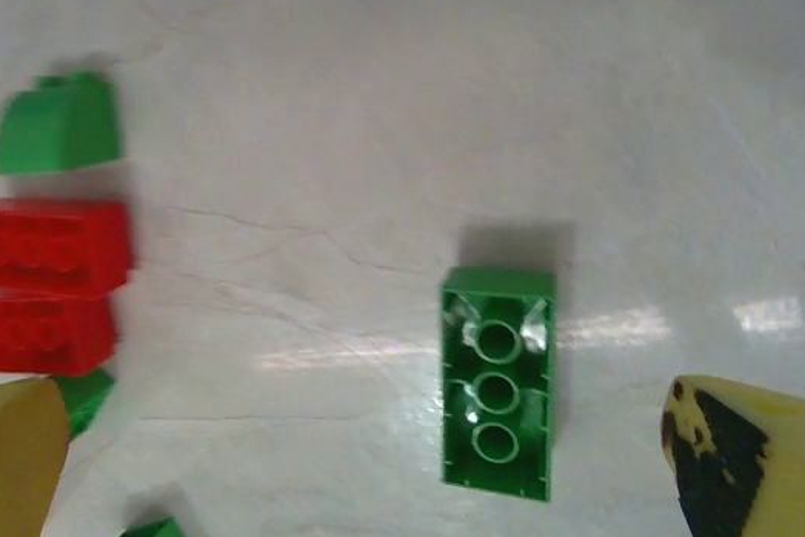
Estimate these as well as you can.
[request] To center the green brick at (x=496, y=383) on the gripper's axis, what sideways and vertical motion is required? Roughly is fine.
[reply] right by 4 cm and down by 6 cm
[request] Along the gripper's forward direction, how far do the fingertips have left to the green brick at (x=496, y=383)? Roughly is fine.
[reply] 7 cm
